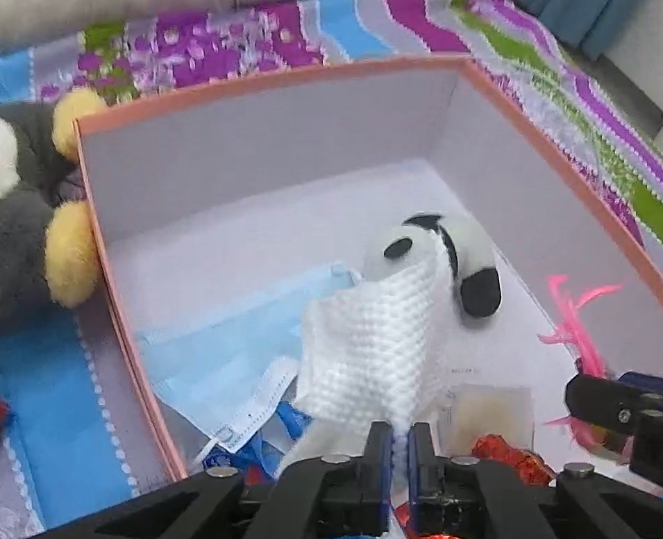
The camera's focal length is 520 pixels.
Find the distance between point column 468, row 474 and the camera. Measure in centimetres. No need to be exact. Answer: It's roughly 10 centimetres from the lens.
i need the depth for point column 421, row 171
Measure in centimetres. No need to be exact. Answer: 47 centimetres from the camera.
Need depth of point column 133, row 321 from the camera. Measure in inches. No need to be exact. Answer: About 14 inches from the camera.
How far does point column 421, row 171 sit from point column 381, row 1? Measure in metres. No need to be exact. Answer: Approximately 0.33 metres.
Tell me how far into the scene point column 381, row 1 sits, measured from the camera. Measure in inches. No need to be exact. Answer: That's 25 inches.
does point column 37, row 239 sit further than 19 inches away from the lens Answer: no
